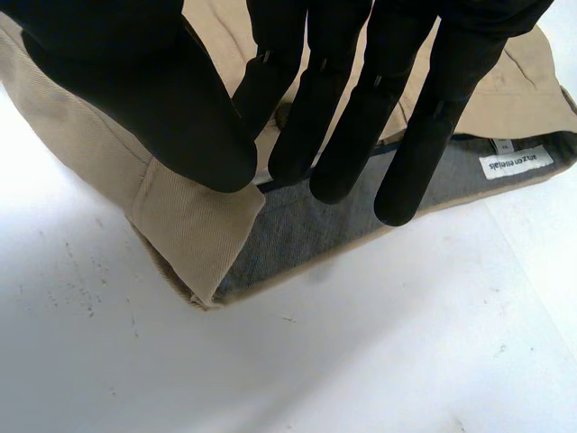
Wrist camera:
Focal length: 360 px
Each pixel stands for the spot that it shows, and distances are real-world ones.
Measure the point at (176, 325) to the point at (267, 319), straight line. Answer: 4.0 cm
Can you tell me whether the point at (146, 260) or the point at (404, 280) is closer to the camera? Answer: the point at (146, 260)
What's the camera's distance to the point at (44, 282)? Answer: 13.9 cm
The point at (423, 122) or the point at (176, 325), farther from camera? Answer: the point at (176, 325)
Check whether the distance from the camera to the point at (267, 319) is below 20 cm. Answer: yes
